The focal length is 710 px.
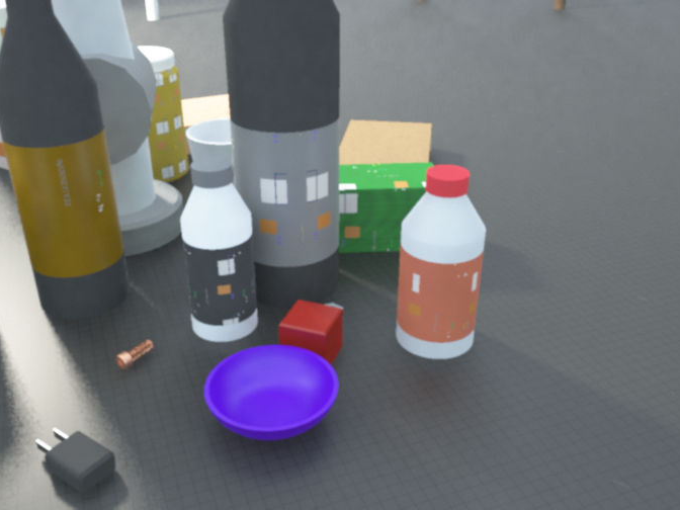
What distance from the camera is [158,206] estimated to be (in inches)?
27.50

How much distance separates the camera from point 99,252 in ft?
1.871

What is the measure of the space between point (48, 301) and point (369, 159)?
392 mm

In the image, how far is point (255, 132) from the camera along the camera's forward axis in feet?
1.749

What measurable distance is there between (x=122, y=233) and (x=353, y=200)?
0.219m

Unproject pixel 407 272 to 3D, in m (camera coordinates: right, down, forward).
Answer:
(0.049, 0.013, 0.522)

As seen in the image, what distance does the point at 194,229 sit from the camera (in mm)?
515

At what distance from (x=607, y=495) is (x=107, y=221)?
0.413m

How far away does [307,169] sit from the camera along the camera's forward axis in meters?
0.547

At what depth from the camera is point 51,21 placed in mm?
502

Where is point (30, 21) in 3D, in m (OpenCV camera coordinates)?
(-0.218, -0.164, 0.493)

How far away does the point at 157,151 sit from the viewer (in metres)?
0.808

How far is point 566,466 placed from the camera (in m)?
0.445

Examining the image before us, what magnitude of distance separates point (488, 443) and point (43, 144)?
377mm

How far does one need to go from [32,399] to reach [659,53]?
1.371m

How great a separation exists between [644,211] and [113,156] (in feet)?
1.815

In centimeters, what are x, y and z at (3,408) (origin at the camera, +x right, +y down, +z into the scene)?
(-23.4, 10.7, 48.7)

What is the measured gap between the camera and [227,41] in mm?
521
